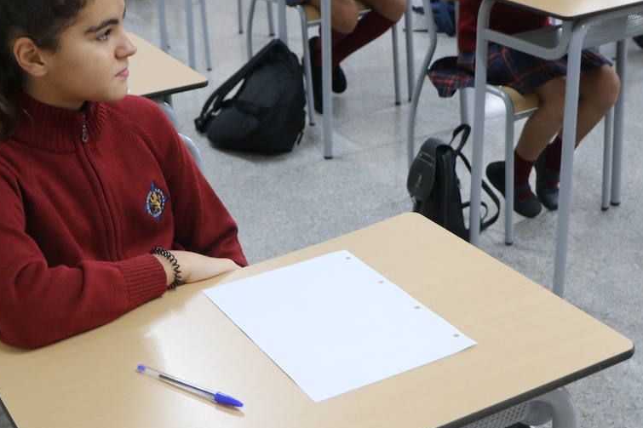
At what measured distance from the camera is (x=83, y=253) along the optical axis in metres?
1.33

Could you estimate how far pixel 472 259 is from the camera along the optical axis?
1306 millimetres

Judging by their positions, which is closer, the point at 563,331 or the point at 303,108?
the point at 563,331

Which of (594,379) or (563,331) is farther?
(594,379)

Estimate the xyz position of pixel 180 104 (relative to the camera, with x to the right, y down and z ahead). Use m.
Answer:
(-0.54, -0.42, 3.87)

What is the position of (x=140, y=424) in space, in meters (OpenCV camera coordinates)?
(-0.18, 0.21, 1.02)

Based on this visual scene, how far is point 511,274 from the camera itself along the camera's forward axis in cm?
127

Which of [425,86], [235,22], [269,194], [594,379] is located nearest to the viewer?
[594,379]

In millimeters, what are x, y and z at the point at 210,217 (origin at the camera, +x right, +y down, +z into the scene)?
(-161, 5, 1458)

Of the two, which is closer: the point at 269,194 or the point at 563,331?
the point at 563,331

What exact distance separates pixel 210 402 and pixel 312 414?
4.4 inches

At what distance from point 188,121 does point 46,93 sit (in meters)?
2.42

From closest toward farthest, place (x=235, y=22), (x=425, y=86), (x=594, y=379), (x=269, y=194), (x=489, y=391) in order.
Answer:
(x=489, y=391), (x=594, y=379), (x=269, y=194), (x=425, y=86), (x=235, y=22)

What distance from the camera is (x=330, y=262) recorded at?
131cm

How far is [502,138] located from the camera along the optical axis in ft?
11.2

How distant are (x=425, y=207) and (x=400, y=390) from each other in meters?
1.35

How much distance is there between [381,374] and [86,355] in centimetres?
34

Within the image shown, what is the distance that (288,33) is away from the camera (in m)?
4.65

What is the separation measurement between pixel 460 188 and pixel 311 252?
4.54 feet

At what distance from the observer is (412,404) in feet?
3.36

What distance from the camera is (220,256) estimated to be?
145cm

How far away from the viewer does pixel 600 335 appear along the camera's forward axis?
3.67 feet

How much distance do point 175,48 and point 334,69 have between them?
0.96m
